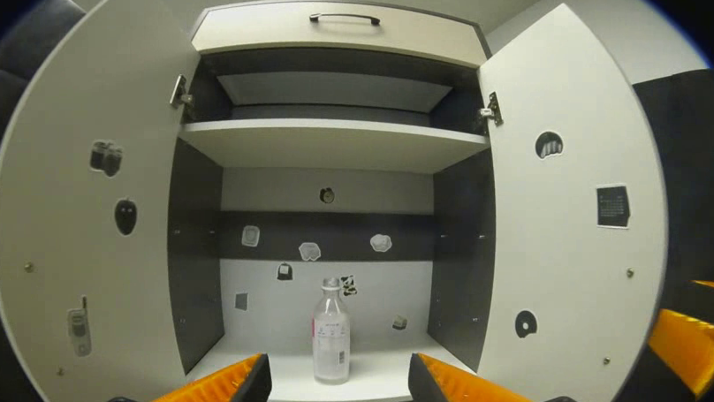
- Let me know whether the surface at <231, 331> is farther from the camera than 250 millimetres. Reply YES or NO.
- YES.
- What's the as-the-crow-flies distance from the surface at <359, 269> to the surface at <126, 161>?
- About 497 millimetres.
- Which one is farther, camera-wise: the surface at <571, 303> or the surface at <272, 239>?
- The surface at <272, 239>.
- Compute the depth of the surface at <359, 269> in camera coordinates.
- About 591 millimetres.
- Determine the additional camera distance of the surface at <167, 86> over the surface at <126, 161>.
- About 61 millimetres.
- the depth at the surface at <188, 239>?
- About 400 millimetres.
